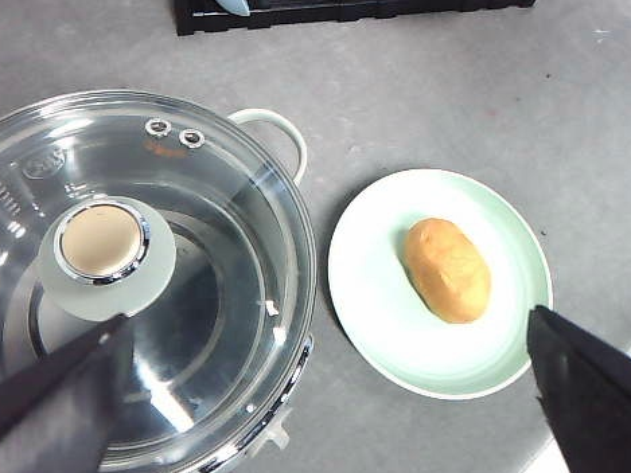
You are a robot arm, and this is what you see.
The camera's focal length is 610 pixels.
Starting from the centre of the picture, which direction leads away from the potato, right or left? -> Left
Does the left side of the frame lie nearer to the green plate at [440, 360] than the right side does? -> No
